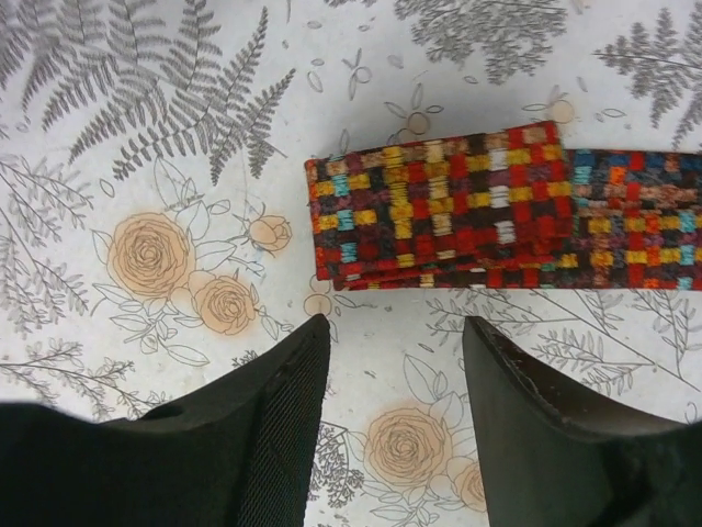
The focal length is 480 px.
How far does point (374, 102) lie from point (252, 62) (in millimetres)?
56

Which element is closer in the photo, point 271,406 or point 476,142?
point 271,406

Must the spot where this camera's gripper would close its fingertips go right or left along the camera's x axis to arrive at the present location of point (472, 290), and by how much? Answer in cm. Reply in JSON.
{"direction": "right", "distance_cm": 3.9}

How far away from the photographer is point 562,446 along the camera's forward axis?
0.190ft

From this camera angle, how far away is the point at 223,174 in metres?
0.22

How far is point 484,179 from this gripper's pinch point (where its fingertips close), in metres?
0.06

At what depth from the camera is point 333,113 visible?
208 mm

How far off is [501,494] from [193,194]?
0.588 feet

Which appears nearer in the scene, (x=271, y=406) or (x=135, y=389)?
(x=271, y=406)

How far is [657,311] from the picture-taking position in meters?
0.20

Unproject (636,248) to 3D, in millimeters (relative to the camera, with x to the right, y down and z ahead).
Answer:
(116, -6, 182)

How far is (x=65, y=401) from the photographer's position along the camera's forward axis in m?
0.24

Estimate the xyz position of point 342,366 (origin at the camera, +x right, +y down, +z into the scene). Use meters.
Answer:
(-0.003, 0.047, 0.218)

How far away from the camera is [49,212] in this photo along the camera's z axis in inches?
9.08

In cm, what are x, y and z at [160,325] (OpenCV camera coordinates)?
(-8.7, 2.9, 22.8)

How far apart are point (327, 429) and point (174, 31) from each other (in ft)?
0.62

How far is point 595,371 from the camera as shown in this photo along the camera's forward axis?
0.662 ft

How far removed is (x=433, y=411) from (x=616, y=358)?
86 mm

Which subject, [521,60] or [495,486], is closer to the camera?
[495,486]

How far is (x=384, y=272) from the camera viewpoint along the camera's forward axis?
0.17 m

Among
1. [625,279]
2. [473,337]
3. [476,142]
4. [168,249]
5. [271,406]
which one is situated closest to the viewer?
[271,406]

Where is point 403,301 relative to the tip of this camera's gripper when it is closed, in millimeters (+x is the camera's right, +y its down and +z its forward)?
(9, -3, 63)

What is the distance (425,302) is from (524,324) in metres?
0.05

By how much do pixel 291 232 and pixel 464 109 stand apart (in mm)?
92

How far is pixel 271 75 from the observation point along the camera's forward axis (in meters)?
0.21

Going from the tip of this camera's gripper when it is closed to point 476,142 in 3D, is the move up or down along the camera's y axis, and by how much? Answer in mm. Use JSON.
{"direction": "up", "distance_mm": 62}

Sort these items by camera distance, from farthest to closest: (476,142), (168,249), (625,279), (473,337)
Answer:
(168,249)
(625,279)
(476,142)
(473,337)
